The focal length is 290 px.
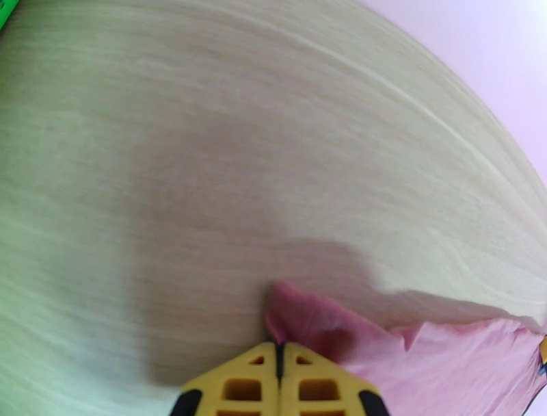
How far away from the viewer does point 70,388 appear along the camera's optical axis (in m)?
0.066

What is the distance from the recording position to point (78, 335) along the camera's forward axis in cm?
7.0

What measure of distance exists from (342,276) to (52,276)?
10.1 centimetres

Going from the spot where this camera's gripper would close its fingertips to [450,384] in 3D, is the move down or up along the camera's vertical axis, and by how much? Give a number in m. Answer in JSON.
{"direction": "down", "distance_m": 0.060}

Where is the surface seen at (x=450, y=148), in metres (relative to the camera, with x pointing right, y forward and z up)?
(0.086, 0.121, 0.032)

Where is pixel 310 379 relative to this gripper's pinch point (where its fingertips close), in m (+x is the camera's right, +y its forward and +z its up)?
(0.006, -0.022, 0.003)

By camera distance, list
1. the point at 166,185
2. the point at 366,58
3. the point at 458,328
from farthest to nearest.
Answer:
the point at 458,328 → the point at 366,58 → the point at 166,185

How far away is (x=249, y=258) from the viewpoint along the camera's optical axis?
0.089m

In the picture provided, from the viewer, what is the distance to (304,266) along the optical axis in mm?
95

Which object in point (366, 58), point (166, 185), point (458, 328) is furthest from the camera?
point (458, 328)

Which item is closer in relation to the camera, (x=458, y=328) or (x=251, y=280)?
(x=251, y=280)

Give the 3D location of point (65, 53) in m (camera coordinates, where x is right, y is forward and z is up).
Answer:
(-0.074, 0.064, 0.056)

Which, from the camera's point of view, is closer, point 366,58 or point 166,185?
point 166,185

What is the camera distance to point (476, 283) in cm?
13.3

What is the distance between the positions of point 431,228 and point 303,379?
87 mm

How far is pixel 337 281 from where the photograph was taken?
0.099 m

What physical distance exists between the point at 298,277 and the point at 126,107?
79mm

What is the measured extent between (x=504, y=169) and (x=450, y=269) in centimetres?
9.1

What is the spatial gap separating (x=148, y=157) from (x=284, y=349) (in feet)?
0.236

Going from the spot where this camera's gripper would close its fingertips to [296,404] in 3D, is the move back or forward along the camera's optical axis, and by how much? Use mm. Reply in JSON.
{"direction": "back", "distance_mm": 33}

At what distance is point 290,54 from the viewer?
0.301ft

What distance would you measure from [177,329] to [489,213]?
0.172 metres

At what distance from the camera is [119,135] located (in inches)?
2.92

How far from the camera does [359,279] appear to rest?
103 millimetres

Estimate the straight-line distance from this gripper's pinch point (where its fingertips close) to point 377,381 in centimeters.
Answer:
5.3

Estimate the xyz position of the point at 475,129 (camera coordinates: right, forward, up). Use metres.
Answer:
(0.114, 0.130, 0.049)
